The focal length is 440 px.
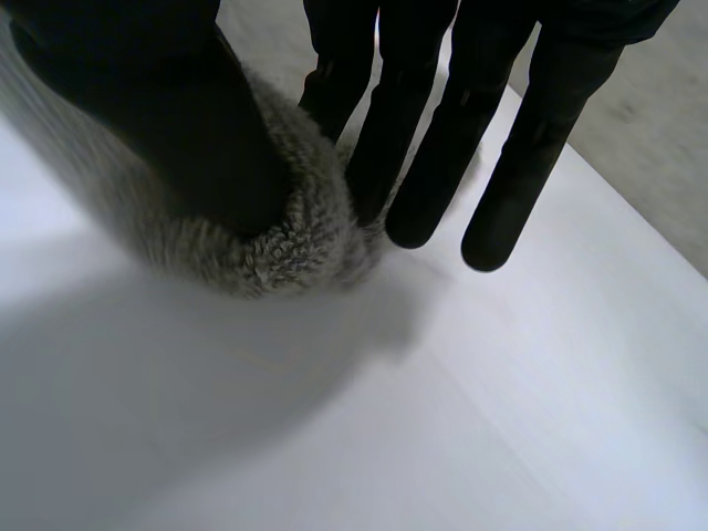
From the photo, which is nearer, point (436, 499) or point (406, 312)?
point (436, 499)

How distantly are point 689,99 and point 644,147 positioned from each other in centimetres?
6.8

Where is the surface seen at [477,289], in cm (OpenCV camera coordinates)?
(6.4, 1.4, 22.0)

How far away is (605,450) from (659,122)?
0.514 meters

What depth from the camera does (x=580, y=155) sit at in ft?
1.974

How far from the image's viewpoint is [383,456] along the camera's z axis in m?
0.132

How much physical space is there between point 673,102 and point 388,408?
59.3 cm

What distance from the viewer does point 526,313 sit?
23.1cm

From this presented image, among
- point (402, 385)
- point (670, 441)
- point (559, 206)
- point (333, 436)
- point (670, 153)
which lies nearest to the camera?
point (333, 436)

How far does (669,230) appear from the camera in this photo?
0.563 metres

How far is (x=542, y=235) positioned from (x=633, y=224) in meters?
0.276

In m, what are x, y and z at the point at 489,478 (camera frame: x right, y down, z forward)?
(0.047, 0.074, 0.147)

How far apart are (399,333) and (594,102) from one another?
562 mm

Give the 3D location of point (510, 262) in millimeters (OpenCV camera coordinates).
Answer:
(94, 1, 257)

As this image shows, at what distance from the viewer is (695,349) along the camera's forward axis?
340 millimetres

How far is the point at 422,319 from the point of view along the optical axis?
0.182 m

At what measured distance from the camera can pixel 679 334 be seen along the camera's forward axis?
0.342m

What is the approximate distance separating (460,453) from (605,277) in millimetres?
252

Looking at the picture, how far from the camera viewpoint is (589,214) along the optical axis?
1.402 feet

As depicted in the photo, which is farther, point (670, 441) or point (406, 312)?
point (670, 441)

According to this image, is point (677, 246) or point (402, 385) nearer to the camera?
point (402, 385)

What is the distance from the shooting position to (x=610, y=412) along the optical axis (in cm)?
21.4

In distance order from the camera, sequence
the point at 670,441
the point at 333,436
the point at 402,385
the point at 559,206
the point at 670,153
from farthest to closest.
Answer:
the point at 670,153, the point at 559,206, the point at 670,441, the point at 402,385, the point at 333,436
